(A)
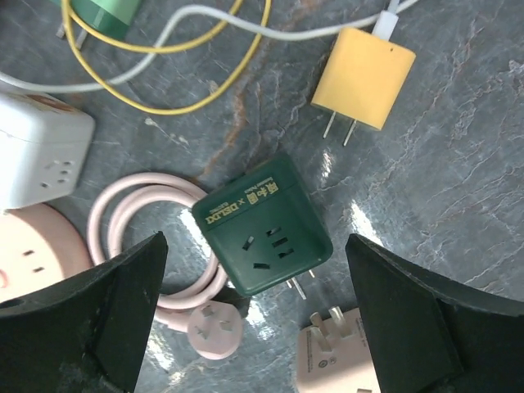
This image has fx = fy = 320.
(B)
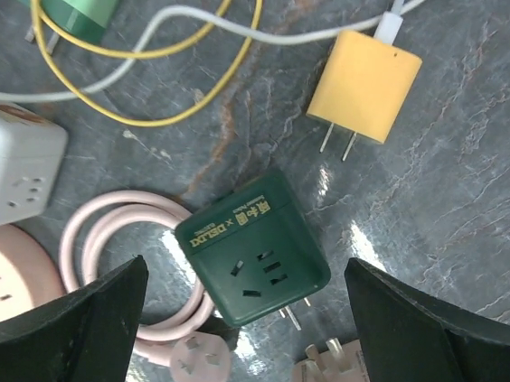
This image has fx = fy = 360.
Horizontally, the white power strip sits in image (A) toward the left.
